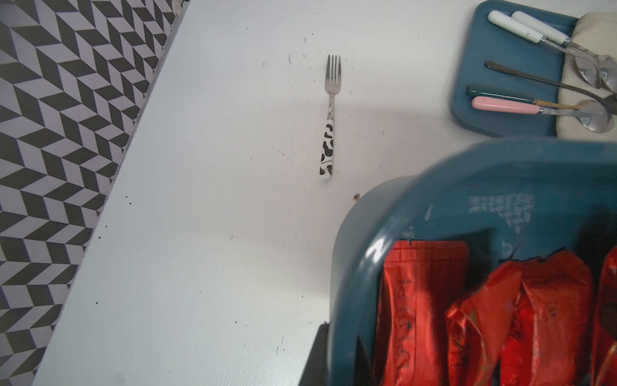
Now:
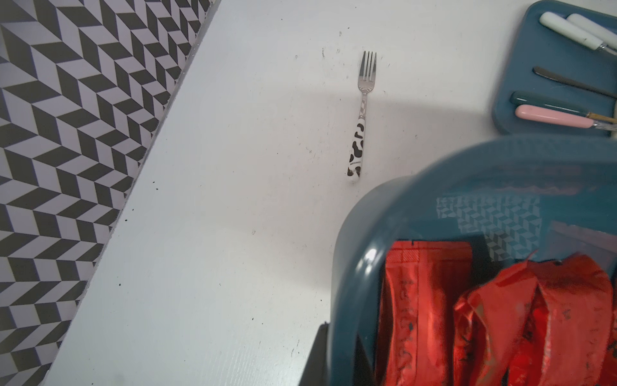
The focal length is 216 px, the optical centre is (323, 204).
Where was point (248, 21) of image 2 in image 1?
[215, 31]
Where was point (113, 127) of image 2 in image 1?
[80, 145]
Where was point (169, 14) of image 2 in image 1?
[132, 29]
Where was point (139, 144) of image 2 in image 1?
[109, 160]
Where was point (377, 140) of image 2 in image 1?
[347, 139]
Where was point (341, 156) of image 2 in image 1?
[313, 156]
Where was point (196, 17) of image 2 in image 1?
[161, 30]
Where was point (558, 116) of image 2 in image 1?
[509, 105]
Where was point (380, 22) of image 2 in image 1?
[343, 27]
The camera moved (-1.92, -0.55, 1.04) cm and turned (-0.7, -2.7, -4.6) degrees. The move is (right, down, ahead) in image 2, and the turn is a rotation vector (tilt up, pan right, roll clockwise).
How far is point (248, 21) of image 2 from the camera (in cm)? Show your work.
Same point in image 1: (215, 31)
Lens distortion: small, but non-square pixels can throw off triangulation
Depth by eye ≈ 38.3 cm
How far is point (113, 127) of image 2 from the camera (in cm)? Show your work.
Same point in image 1: (80, 145)
Lens distortion: small
Corrected for the turn = (80, 145) rotated by (0.7, 2.7, 4.6) degrees = (106, 127)
Parallax in x = 106 - 113 = -7 px, too small to triangulate
Depth by eye ≈ 30.8 cm
